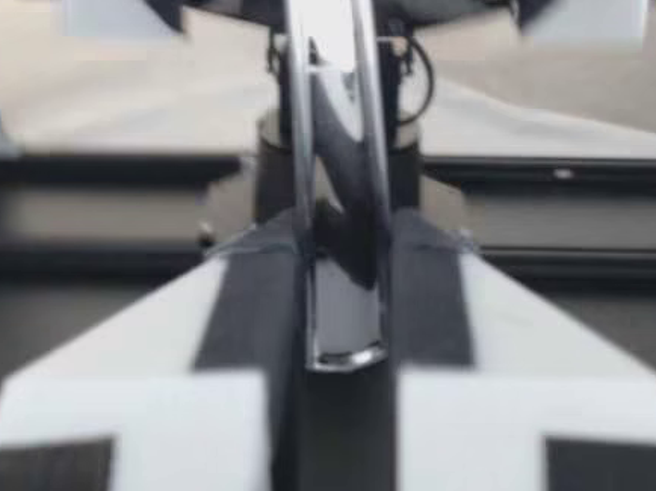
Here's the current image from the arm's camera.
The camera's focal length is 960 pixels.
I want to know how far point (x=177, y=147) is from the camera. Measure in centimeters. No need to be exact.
I'd estimate 92 cm.
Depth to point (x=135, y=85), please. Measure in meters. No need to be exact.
Maybe 0.94 m.
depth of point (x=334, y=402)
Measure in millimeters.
Around 564 mm.
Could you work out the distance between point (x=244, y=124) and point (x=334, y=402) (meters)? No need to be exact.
My estimate is 0.46 m.
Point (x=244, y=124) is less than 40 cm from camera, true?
nope
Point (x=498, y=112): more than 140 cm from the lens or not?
nope
